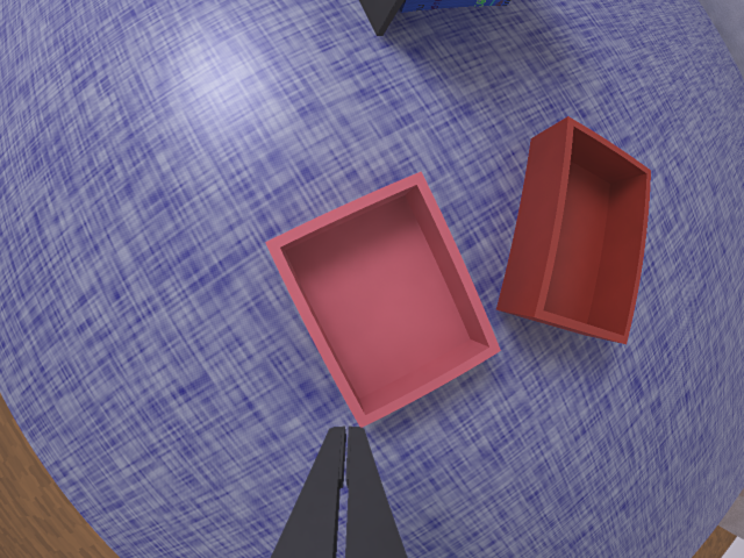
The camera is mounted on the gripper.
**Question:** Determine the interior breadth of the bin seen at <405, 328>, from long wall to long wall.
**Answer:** 7.3 cm

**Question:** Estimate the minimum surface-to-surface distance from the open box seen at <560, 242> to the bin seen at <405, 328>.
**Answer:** 1.9 cm

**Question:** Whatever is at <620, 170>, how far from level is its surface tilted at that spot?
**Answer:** 90°

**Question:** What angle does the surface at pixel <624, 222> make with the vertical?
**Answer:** 0°

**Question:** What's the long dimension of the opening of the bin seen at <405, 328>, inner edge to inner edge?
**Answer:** 9.2 cm

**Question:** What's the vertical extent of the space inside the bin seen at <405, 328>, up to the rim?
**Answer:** 2.5 cm

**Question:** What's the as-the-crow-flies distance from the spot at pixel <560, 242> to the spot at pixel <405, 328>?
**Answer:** 11.9 cm

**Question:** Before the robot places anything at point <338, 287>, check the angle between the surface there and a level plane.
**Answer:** 0°

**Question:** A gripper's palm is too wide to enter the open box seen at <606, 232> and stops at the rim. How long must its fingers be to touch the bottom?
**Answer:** 3.8 cm

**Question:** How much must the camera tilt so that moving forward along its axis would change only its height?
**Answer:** 9°

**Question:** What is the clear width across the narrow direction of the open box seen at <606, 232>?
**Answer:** 6.9 cm

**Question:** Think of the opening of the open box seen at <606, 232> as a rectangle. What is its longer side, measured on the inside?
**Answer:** 10.9 cm

